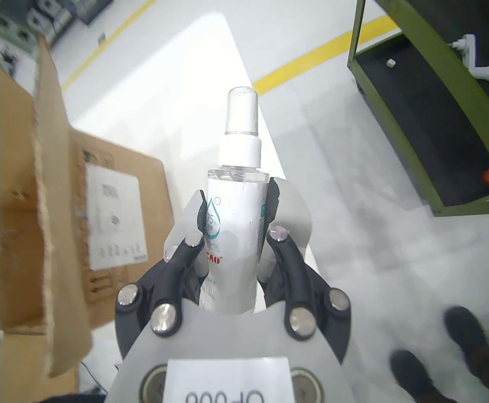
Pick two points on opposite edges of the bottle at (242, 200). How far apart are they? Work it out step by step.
True size ≈ 3.5 cm
Edges: (207, 197), (264, 203)
Size in pixels = √((264 - 207)² + (203 - 197)²) = 57 px
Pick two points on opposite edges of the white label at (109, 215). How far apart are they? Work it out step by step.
True size ≈ 7.2 cm
Edges: (87, 217), (142, 214)
Size in pixels = √((142 - 87)² + (217 - 214)²) = 55 px
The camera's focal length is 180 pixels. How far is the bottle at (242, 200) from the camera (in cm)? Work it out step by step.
Depth = focal length · true size / size in pixels = 180 · 3.5 / 57 = 11.1 cm
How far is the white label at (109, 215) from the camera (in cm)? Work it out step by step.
Depth = focal length · true size / size in pixels = 180 · 7.2 / 55 = 23.6 cm
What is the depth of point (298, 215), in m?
0.10
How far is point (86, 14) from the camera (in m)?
1.77
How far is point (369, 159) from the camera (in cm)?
75.2
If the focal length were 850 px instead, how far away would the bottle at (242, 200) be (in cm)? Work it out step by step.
Depth = focal length · true size / size in pixels = 850 · 3.5 / 57 = 52.2 cm
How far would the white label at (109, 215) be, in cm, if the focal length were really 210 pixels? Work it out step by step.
Depth = focal length · true size / size in pixels = 210 · 7.2 / 55 = 27.5 cm
